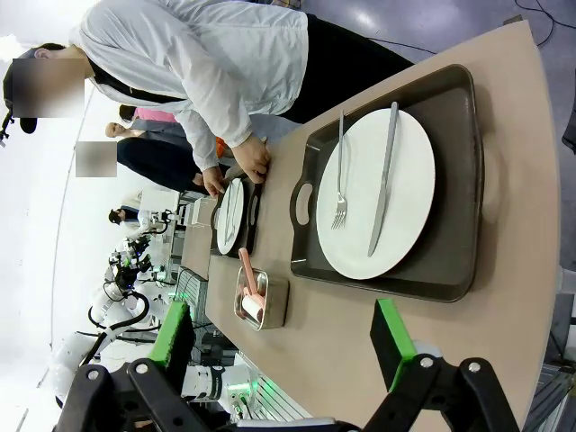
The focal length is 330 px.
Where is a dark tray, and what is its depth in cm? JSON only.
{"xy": [436, 270], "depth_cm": 36.1}
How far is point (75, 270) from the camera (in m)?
3.833
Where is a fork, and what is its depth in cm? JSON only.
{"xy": [343, 204], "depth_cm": 53.5}
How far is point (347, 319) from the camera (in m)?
0.495
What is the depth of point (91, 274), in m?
3.939
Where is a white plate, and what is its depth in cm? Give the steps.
Pixel: (232, 198)
Endpoints: (223, 254), (236, 178)
Apparent size = √((236 − 223)² + (254 − 178)²) = 77 px
Physical size ≈ 25.6 cm
Distance from the camera = focal length × physical size / apparent size = 330 × 25.6 / 77 = 109.7 cm
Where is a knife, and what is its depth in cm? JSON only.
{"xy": [381, 209], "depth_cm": 44.8}
